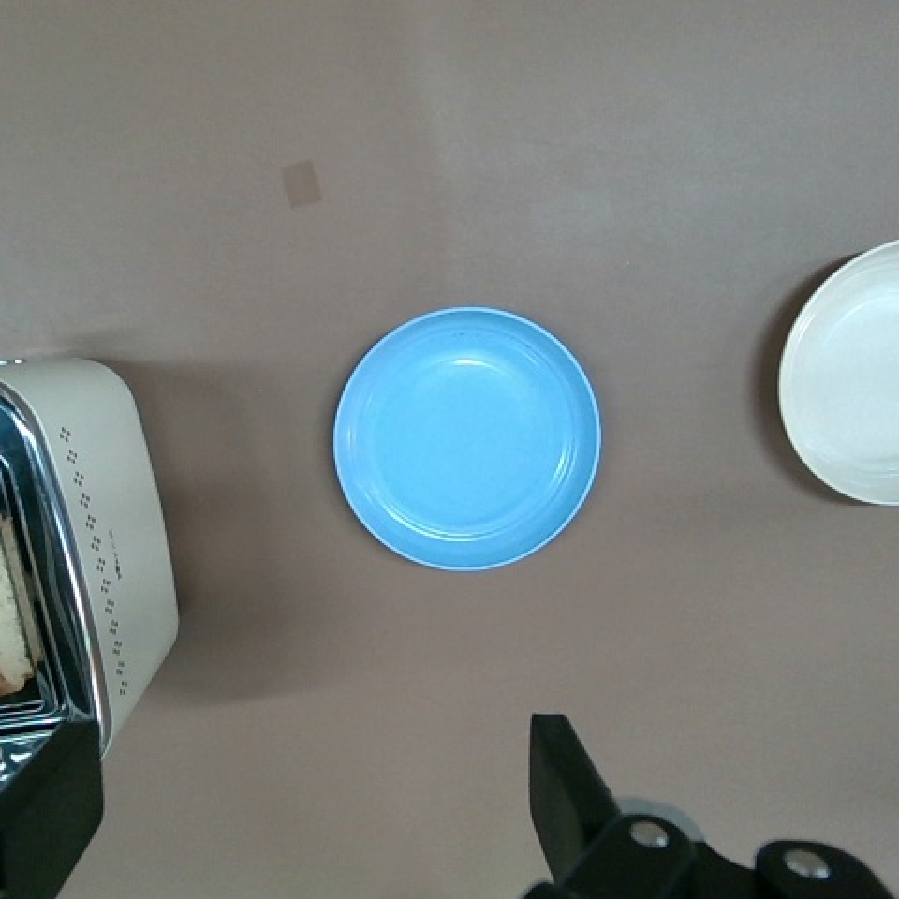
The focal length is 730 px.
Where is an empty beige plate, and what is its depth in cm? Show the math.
Position in the image: (881, 375)
Opposite edges: (868, 251), (868, 502)
Apparent size = 502 - 251 = 251 px
Actual size ≈ 18.8 cm
Distance from the camera = focal length × actual size / apparent size = 730 × 18.8 / 251 = 54.7 cm
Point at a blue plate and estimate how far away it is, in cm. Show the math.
Position in the image: (467, 439)
Opposite edges: (332, 439), (602, 439)
Apparent size = 602 - 332 = 270 px
Actual size ≈ 20.1 cm
Distance from the camera = focal length × actual size / apparent size = 730 × 20.1 / 270 = 54.3 cm
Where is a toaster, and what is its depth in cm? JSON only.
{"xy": [107, 506], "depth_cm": 45.2}
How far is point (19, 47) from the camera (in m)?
0.514
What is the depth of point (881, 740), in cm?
60.7
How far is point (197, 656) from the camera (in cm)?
59.5
